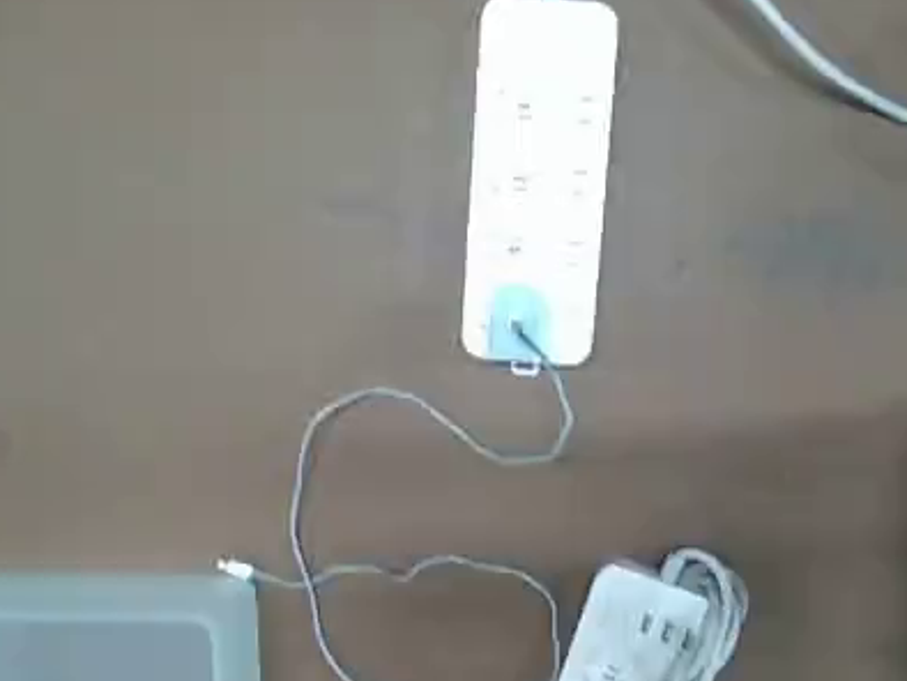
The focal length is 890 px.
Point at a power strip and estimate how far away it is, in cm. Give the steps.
Pixel: (546, 54)
Opposite edges: (528, 361), (550, 1)
Apparent size = √((550 − 528)² + (361 − 1)²) = 361 px
True size ≈ 21.1 cm
Distance = focal length × true size ÷ apparent size = 890 × 21.1 ÷ 361 = 52.0 cm
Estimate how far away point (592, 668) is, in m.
0.58
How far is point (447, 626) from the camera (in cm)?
61.0
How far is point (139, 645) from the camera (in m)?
0.61
